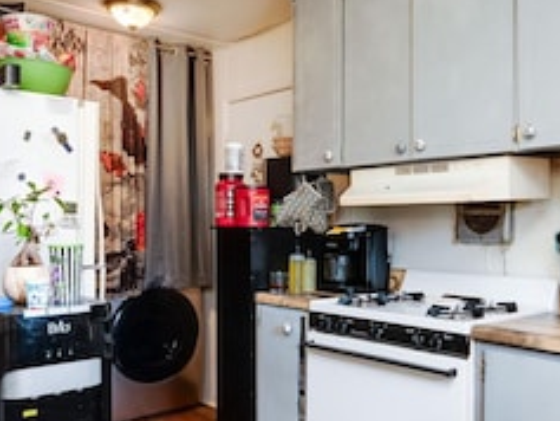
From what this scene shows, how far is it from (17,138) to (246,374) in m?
1.66

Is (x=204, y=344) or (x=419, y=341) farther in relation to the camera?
(x=204, y=344)

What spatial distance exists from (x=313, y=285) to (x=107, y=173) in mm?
1721

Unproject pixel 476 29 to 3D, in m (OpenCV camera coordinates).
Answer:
(0.80, -0.73, 2.36)

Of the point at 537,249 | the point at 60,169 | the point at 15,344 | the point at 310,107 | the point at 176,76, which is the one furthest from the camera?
the point at 176,76

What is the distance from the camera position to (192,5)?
3.66m

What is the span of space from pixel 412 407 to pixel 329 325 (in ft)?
1.72

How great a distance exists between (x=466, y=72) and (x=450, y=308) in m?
0.97

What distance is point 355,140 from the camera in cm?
284

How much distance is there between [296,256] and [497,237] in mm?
1012

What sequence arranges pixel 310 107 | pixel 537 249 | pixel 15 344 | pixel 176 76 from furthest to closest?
pixel 176 76
pixel 310 107
pixel 537 249
pixel 15 344

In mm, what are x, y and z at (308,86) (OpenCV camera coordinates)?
(164, -640, 3093)

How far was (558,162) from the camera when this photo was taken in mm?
2457

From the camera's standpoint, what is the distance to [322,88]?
3015mm

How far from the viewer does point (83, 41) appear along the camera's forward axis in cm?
398

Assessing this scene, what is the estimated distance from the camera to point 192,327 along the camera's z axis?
4.35m

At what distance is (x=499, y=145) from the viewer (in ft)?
7.49

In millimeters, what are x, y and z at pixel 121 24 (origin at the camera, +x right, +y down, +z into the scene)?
(-942, -1131, 3773)

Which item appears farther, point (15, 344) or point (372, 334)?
point (372, 334)

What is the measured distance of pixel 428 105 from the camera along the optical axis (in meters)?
2.53

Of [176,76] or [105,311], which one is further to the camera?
[176,76]

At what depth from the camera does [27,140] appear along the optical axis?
2.02 metres

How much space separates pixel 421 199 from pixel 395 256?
2.19ft
